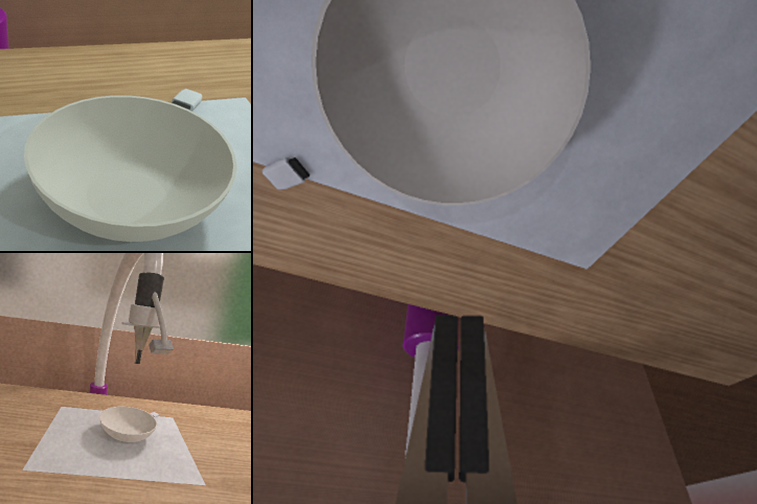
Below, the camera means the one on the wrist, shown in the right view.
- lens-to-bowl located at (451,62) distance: 28.2 centimetres.
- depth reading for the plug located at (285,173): 33.0 centimetres.
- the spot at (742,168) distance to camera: 39.3 centimetres.
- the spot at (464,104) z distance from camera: 30.7 centimetres.
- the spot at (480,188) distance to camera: 32.2 centimetres.
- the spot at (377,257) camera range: 44.1 centimetres.
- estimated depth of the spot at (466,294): 51.1 centimetres.
